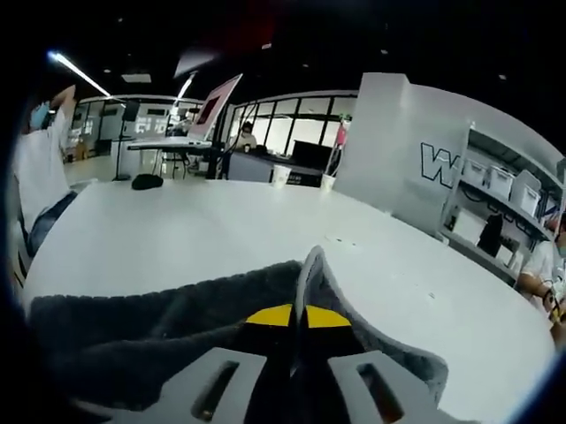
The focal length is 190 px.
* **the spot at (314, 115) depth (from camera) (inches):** 143.7
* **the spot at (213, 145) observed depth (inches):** 21.2
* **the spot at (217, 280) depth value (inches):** 7.2
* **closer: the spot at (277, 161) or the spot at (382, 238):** spot at (382, 238)
